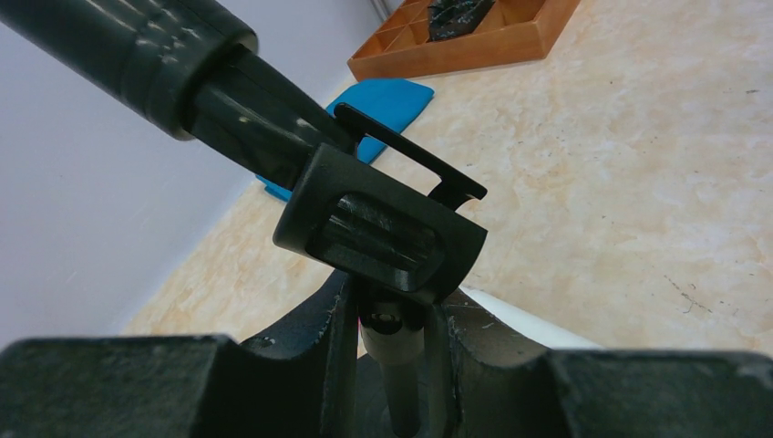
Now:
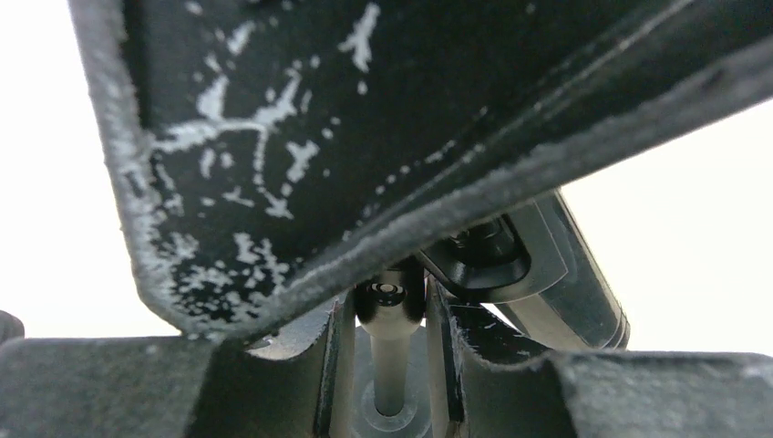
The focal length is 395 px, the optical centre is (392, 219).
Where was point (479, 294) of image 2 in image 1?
moved
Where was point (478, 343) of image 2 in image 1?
on the gripper
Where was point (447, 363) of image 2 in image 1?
on the gripper
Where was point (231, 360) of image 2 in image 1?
on the gripper
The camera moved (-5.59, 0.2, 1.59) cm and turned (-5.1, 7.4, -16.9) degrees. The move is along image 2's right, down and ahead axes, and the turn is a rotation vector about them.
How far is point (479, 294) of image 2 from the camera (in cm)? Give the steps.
Same point in image 1: it moved, so can't triangulate
Estimated depth ~ 10.4 cm
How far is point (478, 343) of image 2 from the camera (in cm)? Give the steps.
Same point in image 1: it moves with the camera, so can't triangulate
Estimated depth ~ 7.8 cm
